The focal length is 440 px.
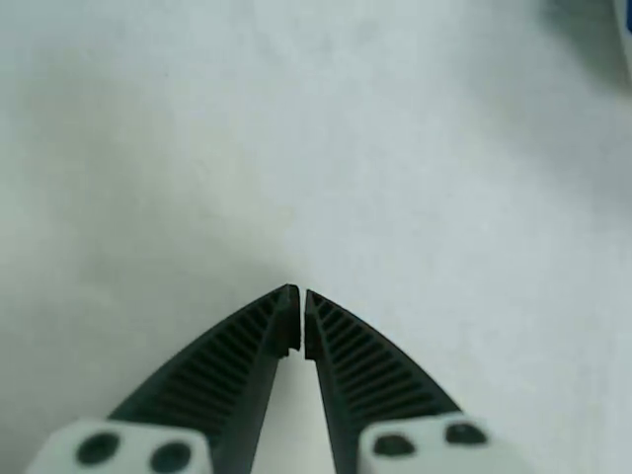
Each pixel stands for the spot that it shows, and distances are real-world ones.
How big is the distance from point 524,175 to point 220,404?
0.112 meters

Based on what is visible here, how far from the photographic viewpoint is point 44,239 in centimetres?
13.9

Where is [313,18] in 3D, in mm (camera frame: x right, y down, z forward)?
(-4, -72, 146)

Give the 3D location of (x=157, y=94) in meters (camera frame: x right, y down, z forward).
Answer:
(-0.054, -0.046, 0.144)

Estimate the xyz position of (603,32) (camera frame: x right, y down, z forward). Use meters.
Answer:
(0.090, -0.067, 0.145)

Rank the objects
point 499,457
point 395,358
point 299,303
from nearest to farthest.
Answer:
point 499,457 < point 395,358 < point 299,303

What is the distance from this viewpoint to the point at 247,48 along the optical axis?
14.5 cm

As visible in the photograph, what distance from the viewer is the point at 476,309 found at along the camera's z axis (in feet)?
0.446

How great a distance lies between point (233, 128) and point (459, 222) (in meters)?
0.077

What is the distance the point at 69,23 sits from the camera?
14.6 centimetres

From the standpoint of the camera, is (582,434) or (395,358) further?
(582,434)

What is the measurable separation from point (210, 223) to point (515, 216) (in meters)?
0.095

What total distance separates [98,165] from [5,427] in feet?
0.276

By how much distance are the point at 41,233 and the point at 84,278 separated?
0.020 metres

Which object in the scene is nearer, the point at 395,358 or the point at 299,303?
the point at 395,358

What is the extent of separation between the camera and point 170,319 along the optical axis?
0.136m

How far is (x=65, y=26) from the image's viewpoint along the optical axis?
146 millimetres

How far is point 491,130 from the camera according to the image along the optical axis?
142 mm

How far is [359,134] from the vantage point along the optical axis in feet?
0.466

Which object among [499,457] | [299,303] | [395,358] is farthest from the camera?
[299,303]

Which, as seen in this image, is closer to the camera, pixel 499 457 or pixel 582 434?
pixel 499 457

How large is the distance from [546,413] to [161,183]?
0.447 feet

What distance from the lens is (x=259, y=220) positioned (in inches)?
5.49
